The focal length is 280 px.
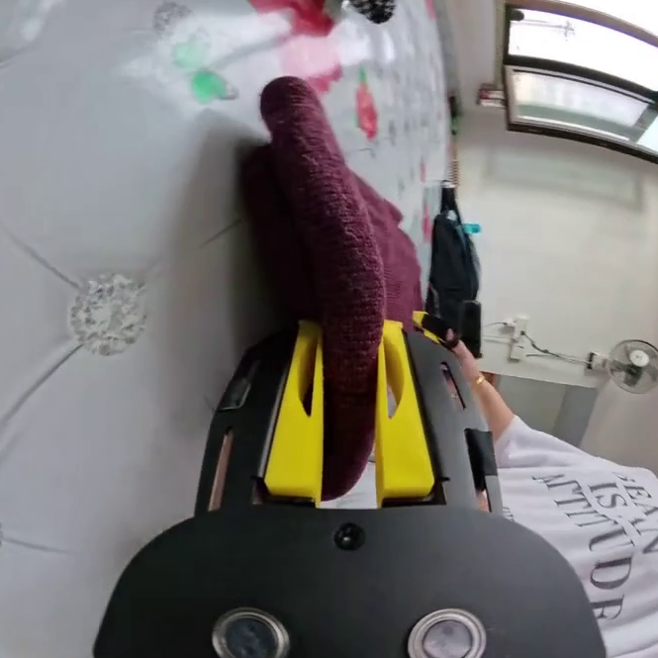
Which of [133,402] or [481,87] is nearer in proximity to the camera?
[133,402]

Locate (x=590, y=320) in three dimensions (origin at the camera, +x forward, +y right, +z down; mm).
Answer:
(1564, 2030, -56)

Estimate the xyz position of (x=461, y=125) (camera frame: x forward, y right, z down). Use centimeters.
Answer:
(180.8, 109.4, -174.6)

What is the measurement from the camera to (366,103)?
1.027ft

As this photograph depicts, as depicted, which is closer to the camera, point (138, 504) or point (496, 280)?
point (138, 504)

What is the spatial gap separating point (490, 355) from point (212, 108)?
2323 mm

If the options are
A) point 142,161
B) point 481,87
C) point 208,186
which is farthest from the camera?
point 481,87

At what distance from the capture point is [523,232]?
68.75 inches

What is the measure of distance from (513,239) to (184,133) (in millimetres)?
2337

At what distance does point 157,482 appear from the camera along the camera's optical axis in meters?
0.122

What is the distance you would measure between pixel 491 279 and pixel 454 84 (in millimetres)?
1543

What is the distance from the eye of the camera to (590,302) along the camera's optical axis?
155.2 cm

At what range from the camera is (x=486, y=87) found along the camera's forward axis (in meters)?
1.347

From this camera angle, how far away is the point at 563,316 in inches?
65.91

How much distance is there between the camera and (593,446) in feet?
5.126

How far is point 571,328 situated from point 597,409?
75.3 cm

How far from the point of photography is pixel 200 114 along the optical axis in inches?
4.25

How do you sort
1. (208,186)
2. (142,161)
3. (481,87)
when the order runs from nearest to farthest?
1. (142,161)
2. (208,186)
3. (481,87)

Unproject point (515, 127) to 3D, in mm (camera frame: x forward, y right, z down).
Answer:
(1339, 1264, -1415)

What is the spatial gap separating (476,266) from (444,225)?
30.9cm

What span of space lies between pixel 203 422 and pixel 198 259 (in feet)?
0.300

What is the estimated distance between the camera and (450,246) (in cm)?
115.7
